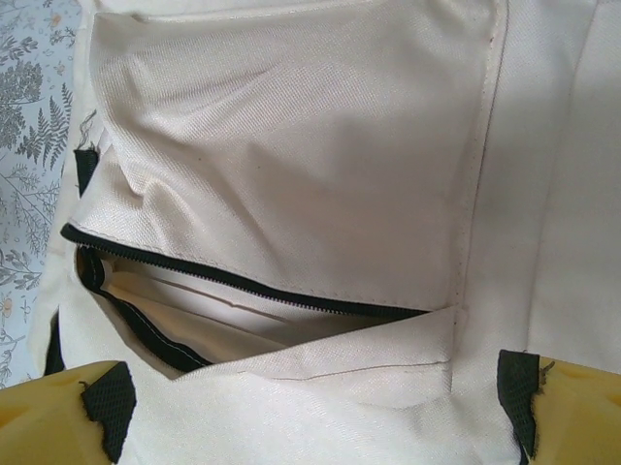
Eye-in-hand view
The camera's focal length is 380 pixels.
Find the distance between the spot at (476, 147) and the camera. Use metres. Roughly 0.164 metres
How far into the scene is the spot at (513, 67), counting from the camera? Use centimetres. Roughly 16.1 centimetres
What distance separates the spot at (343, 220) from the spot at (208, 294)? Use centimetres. Roughly 9.0 centimetres
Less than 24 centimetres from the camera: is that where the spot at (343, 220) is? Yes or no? Yes
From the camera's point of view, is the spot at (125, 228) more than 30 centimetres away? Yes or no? No
